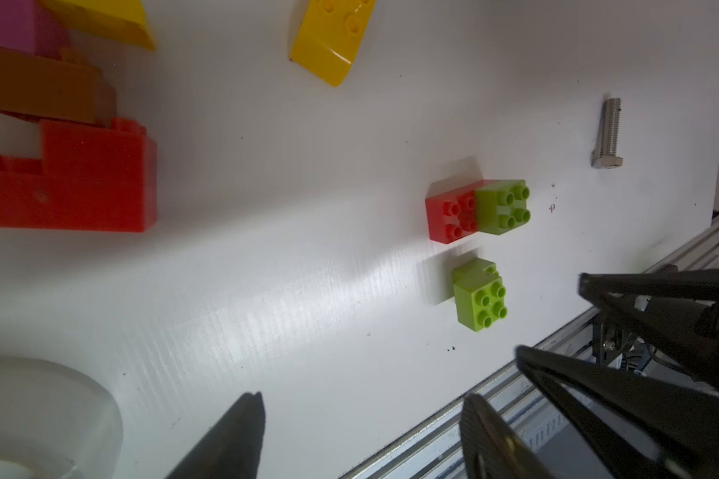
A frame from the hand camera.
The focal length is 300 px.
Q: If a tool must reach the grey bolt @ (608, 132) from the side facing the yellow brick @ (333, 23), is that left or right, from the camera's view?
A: Left
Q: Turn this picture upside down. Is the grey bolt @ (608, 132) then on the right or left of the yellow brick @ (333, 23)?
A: Left
